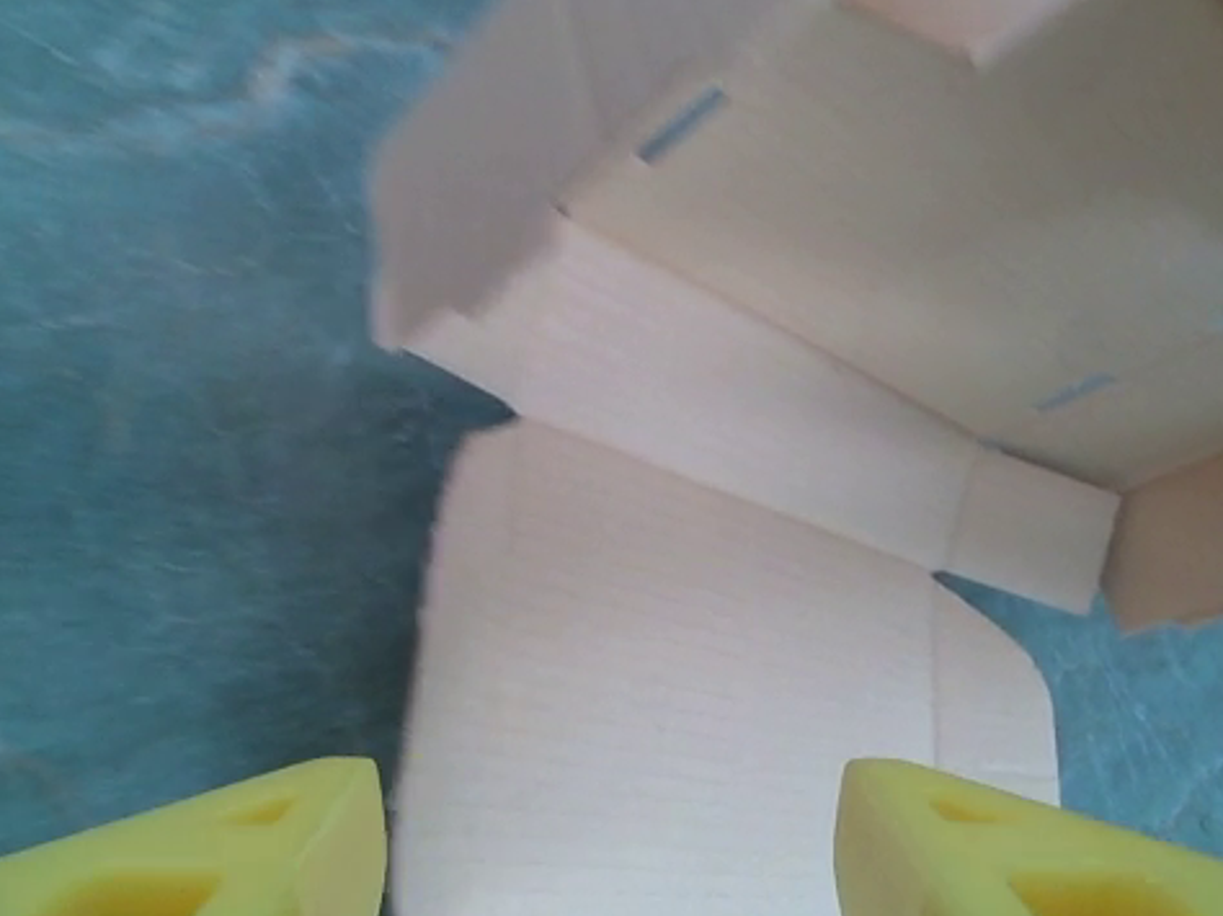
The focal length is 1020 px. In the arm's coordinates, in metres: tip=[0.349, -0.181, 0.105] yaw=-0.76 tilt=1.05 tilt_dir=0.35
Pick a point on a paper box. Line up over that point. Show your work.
Paper box: at (661, 767)
Where the gripper would land: (259, 850)
Error right in the picture ≈ 0.075 m
Error up in the picture ≈ 0.016 m
Picture right, in the arm's axes = (cos(yaw), sin(yaw)) = (cos(-0.76), sin(-0.76)) = (0.725, -0.689)
Picture up, in the arm's axes = (-sin(yaw), cos(yaw)) = (0.689, 0.725)
Move = error right · picture right + error up · picture up = 0.075 · (0.725, -0.689) + 0.016 · (0.689, 0.725) = (0.065, -0.040) m
New position = tip + move = (0.349, -0.181) + (0.065, -0.040) = (0.414, -0.221) m
Distance to move = √(0.065² + (-0.040)²) = 0.076 m
Lined up before the move (within 0.02 m)? 0.076 ≥ 0.02, so no
